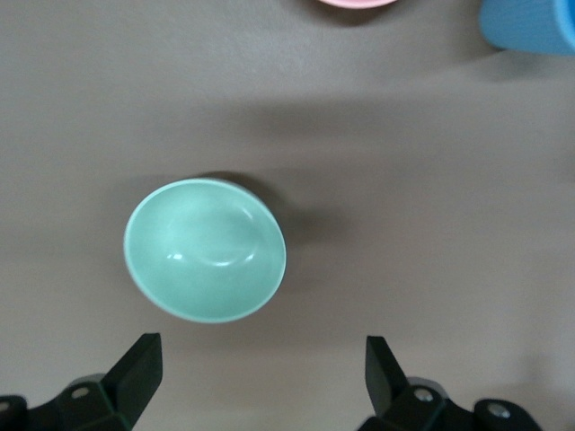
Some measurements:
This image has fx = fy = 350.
Question: gripper to the green bowl at (x=206, y=250): go left or go right?
Answer: left

Question: Tell me how much farther the gripper must advance to line up with the green bowl at (x=206, y=250). Use centimetres.
Answer: 17.6 centimeters

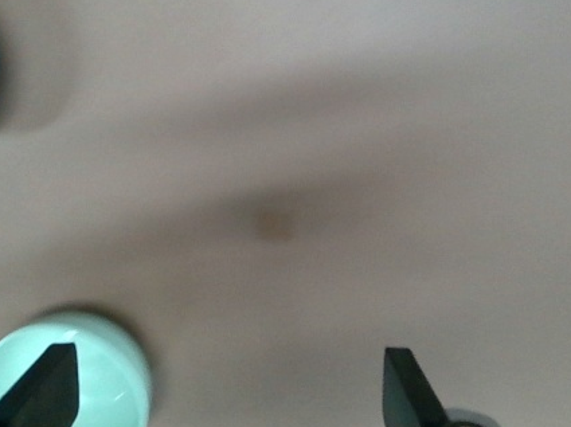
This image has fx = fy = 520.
Question: gripper to the green bowl at (x=93, y=415): go left or go right?
Answer: left

Question: Tell me how much farther the gripper must advance to line up with the green bowl at (x=93, y=415). Use centimetres.
Answer: 24.1 centimeters

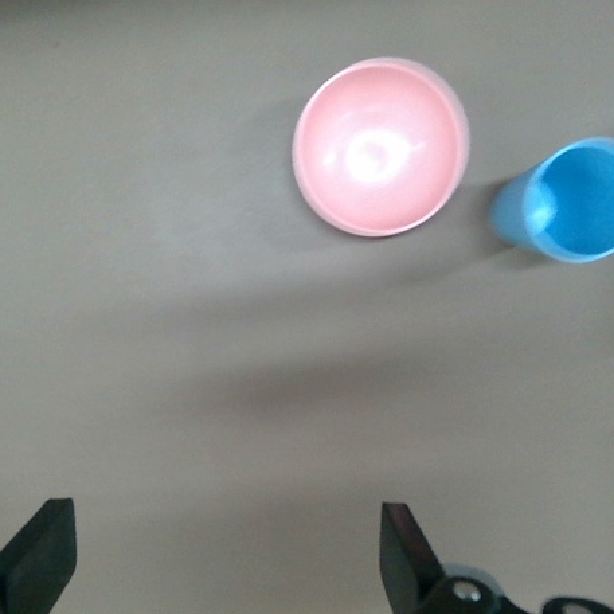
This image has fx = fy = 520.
Question: gripper to the pink bowl at (x=380, y=147): go left or go right?
Answer: right

Question: Tell me how much farther the gripper must advance to line up with the blue cup at (x=586, y=200). Use centimetres.
Answer: 26.2 centimeters

